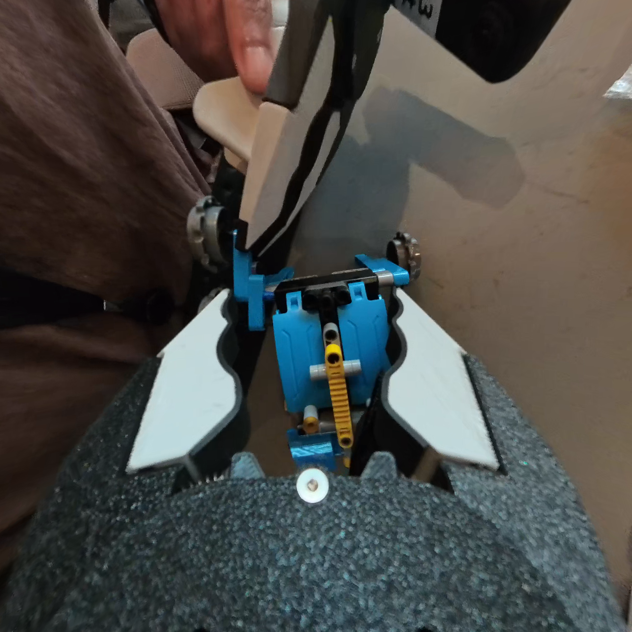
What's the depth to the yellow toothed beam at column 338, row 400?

121 mm.

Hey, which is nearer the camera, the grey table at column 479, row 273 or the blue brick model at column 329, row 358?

The blue brick model.

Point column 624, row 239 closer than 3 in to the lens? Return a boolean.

False

